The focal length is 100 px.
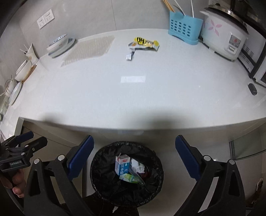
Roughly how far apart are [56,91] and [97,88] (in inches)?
6.16

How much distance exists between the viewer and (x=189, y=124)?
178mm

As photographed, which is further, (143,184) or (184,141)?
(143,184)

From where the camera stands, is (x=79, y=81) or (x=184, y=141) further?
(x=79, y=81)

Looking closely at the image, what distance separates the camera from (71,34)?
430 mm

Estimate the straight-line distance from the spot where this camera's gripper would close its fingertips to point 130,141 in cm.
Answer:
25.5

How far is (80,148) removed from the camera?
79 mm

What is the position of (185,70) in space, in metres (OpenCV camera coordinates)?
(0.142, -0.108, 0.252)

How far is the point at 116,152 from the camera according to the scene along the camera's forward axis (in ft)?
1.38

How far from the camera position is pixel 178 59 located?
0.28 meters

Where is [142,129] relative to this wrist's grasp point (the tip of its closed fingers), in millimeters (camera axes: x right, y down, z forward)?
(11, 2, 52)

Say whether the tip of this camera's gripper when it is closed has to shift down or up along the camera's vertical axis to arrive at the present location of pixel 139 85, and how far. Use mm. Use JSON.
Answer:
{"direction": "up", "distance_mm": 88}

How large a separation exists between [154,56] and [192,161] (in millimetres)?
302

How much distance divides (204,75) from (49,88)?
0.51 meters

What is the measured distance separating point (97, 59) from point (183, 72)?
0.919 ft

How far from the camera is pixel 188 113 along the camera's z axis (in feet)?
0.62

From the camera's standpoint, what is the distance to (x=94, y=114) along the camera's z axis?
202mm

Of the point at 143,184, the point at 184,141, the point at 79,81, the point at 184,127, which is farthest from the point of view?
the point at 143,184

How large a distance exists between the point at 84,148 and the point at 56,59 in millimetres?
560

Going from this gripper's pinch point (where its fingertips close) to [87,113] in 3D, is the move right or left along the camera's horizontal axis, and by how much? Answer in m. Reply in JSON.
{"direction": "left", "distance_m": 0.106}

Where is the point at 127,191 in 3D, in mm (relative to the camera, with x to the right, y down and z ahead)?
(-41, 395, 366)

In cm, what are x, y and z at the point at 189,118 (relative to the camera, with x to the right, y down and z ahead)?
(10.6, 2.0, 18.4)

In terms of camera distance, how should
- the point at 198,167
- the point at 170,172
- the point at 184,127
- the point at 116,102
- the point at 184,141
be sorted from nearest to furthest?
1. the point at 198,167
2. the point at 184,141
3. the point at 184,127
4. the point at 116,102
5. the point at 170,172

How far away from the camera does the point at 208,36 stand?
0.28 meters

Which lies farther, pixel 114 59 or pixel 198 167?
pixel 114 59

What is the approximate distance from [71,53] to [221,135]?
2.490ft

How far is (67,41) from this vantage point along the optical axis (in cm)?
39.5
